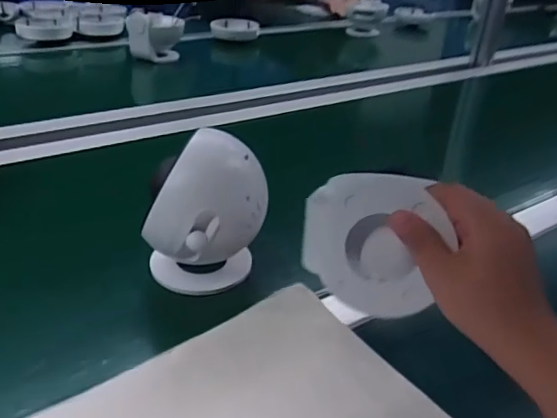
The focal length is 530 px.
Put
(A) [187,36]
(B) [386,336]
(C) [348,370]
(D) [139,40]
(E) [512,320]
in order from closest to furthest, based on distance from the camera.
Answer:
(E) [512,320]
(C) [348,370]
(B) [386,336]
(D) [139,40]
(A) [187,36]

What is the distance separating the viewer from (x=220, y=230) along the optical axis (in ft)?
1.367

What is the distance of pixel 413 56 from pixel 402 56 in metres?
0.032

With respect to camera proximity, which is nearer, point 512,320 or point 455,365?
point 512,320

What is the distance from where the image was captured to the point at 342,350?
1.279 feet

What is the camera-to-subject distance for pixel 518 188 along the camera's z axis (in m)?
1.770

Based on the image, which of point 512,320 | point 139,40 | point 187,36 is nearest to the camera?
point 512,320

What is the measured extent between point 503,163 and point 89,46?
1311 mm

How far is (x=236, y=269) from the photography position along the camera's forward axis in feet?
1.610

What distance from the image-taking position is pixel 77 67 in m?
1.134

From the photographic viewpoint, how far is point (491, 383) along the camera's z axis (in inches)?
14.14

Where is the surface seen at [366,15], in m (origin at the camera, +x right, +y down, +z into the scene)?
(0.223, -0.492, 1.342)

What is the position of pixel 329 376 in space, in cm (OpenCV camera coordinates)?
(3.6, 11.7, 36.8)

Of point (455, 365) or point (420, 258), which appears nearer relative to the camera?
point (420, 258)

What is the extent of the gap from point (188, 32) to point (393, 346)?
977 millimetres

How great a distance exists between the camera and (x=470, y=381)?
0.371 meters

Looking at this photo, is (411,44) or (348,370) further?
(411,44)

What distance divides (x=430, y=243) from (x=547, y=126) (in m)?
1.460

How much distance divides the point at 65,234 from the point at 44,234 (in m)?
0.022

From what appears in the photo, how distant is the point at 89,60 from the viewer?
3.750 feet

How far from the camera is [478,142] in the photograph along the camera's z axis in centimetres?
173.5

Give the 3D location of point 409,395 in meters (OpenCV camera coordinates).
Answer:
(0.090, 0.128, 0.363)

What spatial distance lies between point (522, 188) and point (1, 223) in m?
1.622
